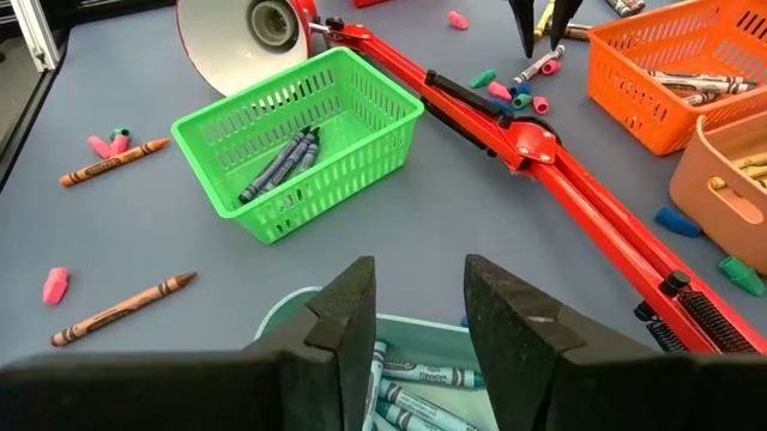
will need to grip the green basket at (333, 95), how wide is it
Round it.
About 15 cm, judging by the image.
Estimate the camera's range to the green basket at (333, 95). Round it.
34 cm, roughly.
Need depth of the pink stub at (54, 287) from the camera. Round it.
Depth: 26 cm.
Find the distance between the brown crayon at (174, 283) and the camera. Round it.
The camera is 26 cm from the brown crayon at (174, 283).
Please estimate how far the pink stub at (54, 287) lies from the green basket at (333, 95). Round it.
I'd say 25 cm.
